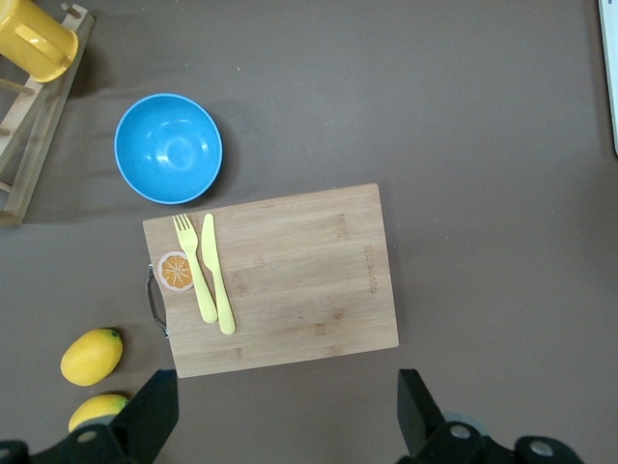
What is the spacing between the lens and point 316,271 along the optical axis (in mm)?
525

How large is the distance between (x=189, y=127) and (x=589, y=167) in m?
0.555

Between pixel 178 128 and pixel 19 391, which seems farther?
pixel 19 391

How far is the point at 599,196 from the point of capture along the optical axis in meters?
0.526

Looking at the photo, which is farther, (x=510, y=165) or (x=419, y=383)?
(x=510, y=165)

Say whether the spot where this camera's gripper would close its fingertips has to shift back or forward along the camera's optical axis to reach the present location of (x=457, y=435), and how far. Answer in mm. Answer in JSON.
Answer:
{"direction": "back", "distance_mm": 62}

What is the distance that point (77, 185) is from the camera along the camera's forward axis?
0.520 meters

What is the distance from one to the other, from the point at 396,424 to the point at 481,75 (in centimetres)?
52.0

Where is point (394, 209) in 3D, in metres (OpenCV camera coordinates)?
(0.116, -0.038, 0.527)

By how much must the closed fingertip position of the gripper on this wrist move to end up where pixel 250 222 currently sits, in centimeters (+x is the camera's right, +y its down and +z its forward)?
(-7.4, -8.1, 35.2)

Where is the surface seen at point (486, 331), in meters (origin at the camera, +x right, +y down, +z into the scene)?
(0.258, 0.140, 0.551)

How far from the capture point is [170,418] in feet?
0.472

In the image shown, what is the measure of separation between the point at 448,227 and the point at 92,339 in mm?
518

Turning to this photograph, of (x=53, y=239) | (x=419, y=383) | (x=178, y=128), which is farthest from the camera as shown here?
(x=53, y=239)

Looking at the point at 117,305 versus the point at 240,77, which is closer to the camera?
the point at 240,77

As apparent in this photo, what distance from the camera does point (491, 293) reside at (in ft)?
1.785

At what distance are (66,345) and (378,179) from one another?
1.697 ft

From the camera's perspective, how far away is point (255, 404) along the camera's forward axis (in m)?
0.565

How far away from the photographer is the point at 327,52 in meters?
0.499

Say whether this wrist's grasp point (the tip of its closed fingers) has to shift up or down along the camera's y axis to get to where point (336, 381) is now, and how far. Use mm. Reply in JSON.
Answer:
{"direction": "down", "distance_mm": 155}

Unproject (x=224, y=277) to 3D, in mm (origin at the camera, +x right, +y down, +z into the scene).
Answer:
(-123, 58, 526)

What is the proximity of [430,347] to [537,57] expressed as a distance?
0.430 meters

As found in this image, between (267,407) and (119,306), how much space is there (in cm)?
26.7

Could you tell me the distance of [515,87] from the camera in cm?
50.6

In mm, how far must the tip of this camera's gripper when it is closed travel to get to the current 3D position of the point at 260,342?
390

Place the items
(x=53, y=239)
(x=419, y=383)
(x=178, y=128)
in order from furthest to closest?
1. (x=53, y=239)
2. (x=178, y=128)
3. (x=419, y=383)

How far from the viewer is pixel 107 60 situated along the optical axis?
499 millimetres
